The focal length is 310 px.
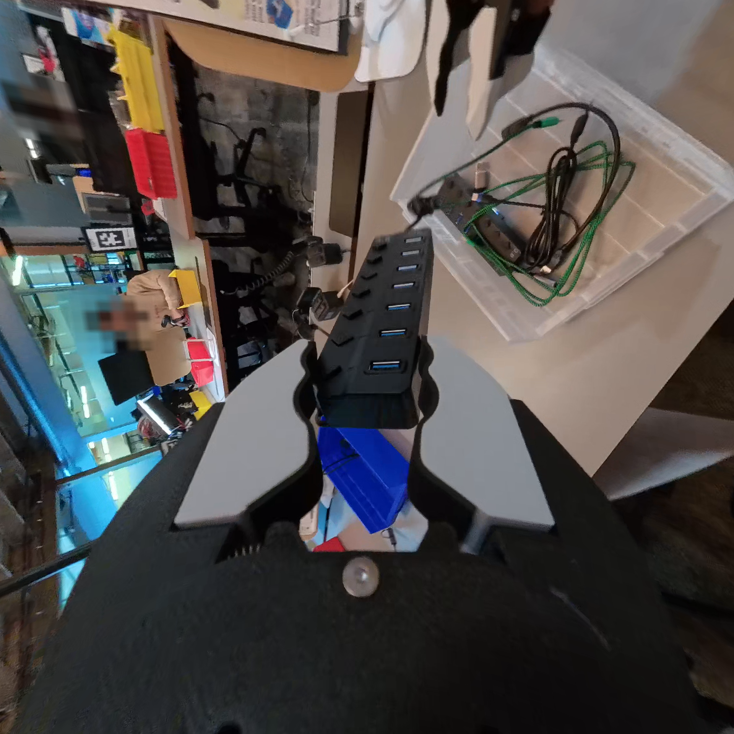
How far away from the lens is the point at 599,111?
0.315 metres

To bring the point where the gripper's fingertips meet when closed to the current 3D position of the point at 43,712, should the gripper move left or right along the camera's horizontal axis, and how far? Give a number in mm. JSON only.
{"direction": "left", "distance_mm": 41}

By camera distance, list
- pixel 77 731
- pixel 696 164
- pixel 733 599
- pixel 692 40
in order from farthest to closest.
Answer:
pixel 733 599
pixel 692 40
pixel 696 164
pixel 77 731

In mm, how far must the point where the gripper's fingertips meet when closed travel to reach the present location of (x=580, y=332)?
390

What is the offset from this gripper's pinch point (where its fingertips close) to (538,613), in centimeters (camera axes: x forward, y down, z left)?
(-9.9, 4.5, -2.7)

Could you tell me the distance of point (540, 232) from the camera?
1.310 ft

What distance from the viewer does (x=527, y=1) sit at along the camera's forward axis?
9.10 inches

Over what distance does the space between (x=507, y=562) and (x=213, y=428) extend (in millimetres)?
75

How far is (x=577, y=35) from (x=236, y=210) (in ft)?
6.661

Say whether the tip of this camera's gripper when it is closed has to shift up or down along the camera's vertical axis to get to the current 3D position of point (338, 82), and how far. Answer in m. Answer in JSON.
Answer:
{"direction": "up", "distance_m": 0.380}

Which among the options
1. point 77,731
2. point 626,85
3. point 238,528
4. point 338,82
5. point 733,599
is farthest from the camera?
point 733,599

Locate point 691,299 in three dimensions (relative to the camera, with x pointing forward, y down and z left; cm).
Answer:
(32.4, -7.1, -34.1)

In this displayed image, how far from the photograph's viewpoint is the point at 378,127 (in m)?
0.570

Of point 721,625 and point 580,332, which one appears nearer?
point 580,332

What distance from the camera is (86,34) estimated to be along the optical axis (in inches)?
55.00

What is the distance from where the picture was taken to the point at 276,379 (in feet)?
0.337

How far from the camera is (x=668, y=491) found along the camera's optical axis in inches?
37.46

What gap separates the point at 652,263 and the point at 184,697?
1.565 ft

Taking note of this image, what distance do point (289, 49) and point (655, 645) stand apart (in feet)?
1.904

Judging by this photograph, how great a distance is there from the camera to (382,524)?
2.727 ft

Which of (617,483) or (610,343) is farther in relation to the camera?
(617,483)

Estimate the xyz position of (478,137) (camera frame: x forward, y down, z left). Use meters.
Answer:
(0.306, -0.228, -0.110)

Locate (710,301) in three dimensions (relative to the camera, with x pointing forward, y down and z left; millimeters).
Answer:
(313, -67, -350)

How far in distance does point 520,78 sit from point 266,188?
2.305 metres

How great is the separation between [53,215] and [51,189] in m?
0.701

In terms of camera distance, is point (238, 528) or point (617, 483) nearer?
point (238, 528)

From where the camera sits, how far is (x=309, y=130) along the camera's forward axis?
178.8 cm
